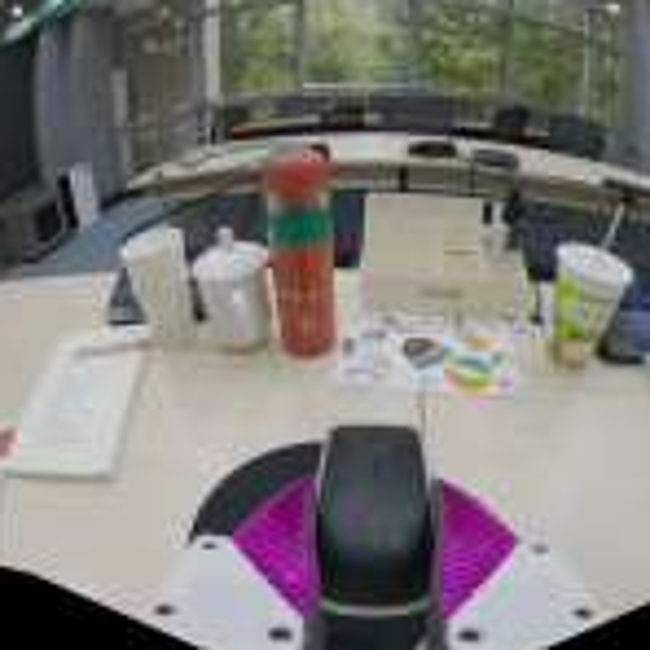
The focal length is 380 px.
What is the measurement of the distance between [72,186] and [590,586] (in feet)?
15.154

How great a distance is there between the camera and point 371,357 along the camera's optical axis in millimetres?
438

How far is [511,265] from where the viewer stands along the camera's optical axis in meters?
0.472

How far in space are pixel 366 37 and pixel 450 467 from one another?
5.005 metres

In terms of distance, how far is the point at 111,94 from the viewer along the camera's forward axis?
3.747 meters

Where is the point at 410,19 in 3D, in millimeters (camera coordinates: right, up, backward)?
(878, 3730, -3453)

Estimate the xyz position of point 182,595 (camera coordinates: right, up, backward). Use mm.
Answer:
(-38, -65, -72)

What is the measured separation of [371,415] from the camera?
36.7 centimetres

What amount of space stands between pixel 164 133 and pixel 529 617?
5.601 metres

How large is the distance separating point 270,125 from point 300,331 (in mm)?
3322

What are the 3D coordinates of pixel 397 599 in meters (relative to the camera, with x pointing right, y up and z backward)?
(0.023, -0.097, -0.109)

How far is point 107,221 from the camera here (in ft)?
12.140

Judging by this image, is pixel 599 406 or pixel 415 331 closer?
pixel 599 406

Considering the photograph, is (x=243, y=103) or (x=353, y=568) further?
(x=243, y=103)

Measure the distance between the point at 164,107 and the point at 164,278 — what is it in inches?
203.52

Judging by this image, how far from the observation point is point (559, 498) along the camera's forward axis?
261 millimetres

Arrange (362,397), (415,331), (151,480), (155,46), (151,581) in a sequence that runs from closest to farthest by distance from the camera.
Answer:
(151,581) < (151,480) < (362,397) < (415,331) < (155,46)

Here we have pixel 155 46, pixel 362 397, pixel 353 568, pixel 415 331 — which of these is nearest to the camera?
pixel 353 568

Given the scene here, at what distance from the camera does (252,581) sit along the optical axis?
0.080 meters

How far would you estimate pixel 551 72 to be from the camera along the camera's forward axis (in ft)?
10.598

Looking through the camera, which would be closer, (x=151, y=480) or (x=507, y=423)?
(x=151, y=480)

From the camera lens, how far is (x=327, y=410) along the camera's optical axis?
37.8 cm

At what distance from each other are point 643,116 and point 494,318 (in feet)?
13.179
